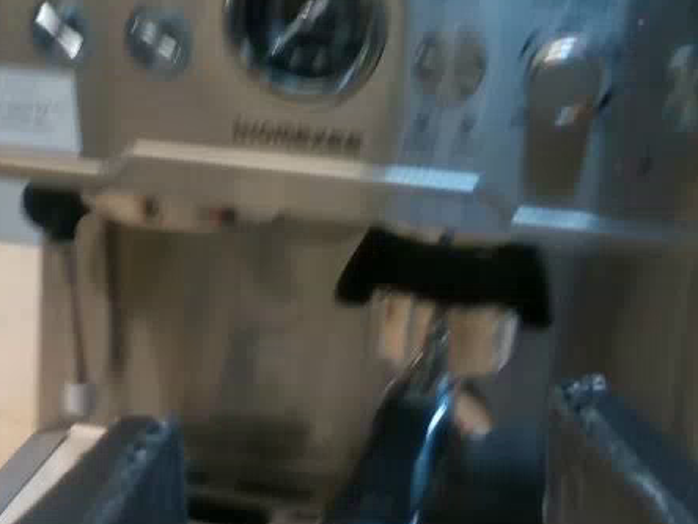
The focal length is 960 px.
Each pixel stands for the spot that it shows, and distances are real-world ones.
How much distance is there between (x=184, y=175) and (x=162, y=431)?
19.3 centimetres

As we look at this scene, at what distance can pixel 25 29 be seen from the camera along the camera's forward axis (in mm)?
289

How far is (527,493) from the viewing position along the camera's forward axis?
1.448 ft

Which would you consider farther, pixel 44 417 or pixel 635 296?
pixel 44 417

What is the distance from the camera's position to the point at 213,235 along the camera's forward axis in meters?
0.43

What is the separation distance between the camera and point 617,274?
15.68 inches

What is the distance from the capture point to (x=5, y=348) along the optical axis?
0.66m

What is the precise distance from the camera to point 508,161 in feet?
0.90

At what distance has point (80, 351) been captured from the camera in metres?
0.45

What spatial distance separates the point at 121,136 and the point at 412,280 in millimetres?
113

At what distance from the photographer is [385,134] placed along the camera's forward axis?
27.9cm

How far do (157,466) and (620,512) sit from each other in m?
0.05

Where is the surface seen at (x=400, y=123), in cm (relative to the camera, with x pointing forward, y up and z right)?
(27.7, 4.0, 1.5)

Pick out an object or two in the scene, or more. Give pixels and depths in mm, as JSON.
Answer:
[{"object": "holder", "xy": [445, 328], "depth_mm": 348}, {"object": "steam wand", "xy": [76, 312], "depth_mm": 445}, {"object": "pressure gauge", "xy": [304, 13], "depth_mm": 273}, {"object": "round buttons", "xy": [60, 29], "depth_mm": 287}]

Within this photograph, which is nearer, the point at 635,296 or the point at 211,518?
the point at 635,296

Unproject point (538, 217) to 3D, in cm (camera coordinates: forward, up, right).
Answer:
(27.9, 1.3, 5.5)

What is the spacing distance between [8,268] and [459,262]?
543 millimetres

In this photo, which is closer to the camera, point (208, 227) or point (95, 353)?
point (208, 227)
